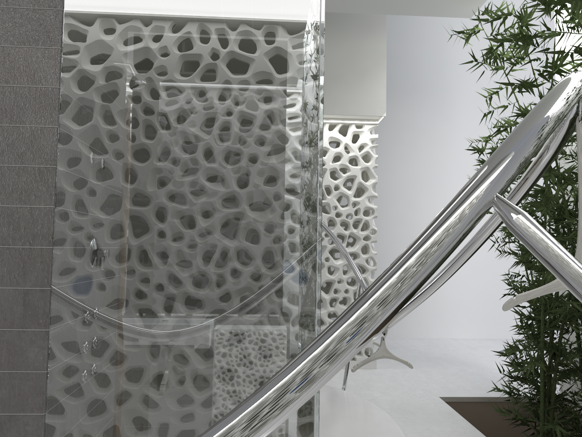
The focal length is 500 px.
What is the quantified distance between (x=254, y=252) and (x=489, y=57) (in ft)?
12.4

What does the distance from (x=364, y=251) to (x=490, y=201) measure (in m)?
5.93

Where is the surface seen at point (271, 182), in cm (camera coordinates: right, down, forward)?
(-6, -12, 170)

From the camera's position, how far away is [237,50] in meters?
1.72

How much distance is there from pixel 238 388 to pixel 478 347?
708cm

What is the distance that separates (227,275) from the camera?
1.68 m

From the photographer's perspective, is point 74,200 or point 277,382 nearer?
point 277,382

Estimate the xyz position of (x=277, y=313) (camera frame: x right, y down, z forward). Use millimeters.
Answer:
(-44, 317, 1679)

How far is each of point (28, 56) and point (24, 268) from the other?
704 mm

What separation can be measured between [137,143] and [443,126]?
8.02 metres

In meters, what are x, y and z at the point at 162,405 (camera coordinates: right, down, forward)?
(-0.42, 0.61, 1.64)

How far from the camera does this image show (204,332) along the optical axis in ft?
5.45

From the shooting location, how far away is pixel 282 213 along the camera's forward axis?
1.70 m

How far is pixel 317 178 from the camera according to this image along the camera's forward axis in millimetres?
1714

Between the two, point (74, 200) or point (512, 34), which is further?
point (512, 34)

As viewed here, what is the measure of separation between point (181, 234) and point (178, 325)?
30 centimetres

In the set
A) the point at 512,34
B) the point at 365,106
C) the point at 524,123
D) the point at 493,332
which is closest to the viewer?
the point at 524,123

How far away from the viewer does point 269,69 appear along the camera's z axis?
1727 millimetres

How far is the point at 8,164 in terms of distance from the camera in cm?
166

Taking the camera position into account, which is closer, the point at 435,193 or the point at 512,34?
the point at 512,34

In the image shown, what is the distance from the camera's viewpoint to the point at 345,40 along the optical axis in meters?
6.14

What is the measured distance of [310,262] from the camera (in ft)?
5.56

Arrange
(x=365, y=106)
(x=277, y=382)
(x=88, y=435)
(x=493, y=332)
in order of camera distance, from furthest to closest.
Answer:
(x=493, y=332)
(x=365, y=106)
(x=88, y=435)
(x=277, y=382)
